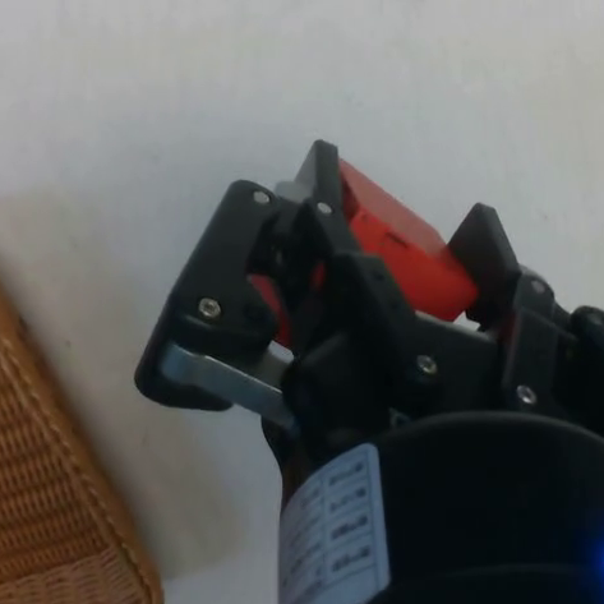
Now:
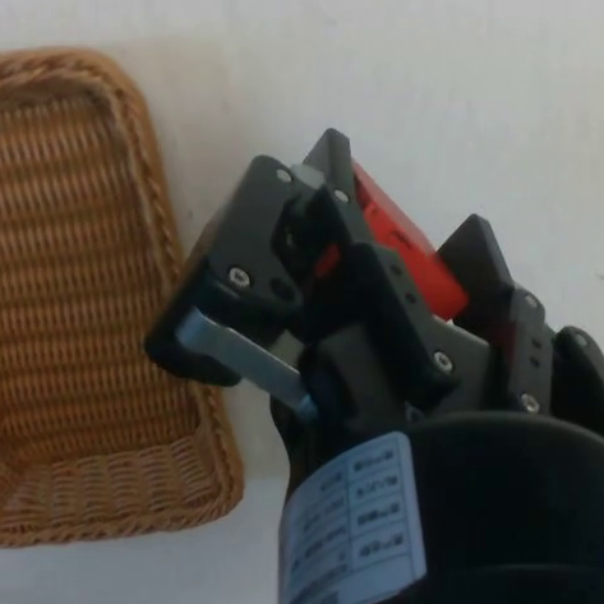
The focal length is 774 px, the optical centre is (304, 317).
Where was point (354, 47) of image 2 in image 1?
[181, 176]
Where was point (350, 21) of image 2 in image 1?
[172, 154]
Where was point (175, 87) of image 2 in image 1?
[26, 236]
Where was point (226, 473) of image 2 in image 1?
[142, 583]
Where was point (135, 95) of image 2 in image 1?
out of view
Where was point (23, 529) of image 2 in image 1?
out of view
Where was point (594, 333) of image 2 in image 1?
hidden
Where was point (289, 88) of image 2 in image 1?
[131, 220]
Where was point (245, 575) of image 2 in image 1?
out of view
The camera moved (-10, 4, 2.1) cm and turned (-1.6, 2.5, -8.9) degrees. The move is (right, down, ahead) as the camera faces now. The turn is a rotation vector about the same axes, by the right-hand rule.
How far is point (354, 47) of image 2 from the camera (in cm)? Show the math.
In image 1: (181, 176)
Lens distortion: small
Corrected for the turn = (181, 176) rotated by (1.6, -2.5, 8.9) degrees = (171, 132)
Parallax in x = 171 - 354 = -183 px
Pixels from centre = 171 - 304 = -133 px
Depth = (focal length * move right - pixels from centre * move ahead) / parallax = (774 * (-10) - (-133) * 2.1) / (-183) = (-7740 - (-279.3)) / (-183) = -7460.7 / (-183) = 40.8 cm
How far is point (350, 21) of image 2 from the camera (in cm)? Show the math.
In image 1: (172, 154)
Lens distortion: small
Corrected for the turn = (172, 154) rotated by (1.6, -2.5, 8.9) degrees = (165, 109)
Parallax in x = 165 - 350 = -185 px
Pixels from centre = 165 - 304 = -139 px
Depth = (focal length * move right - pixels from centre * move ahead) / parallax = (774 * (-10) - (-139) * 2.1) / (-185) = (-7740 - (-291.9)) / (-185) = -7448.1 / (-185) = 40.3 cm
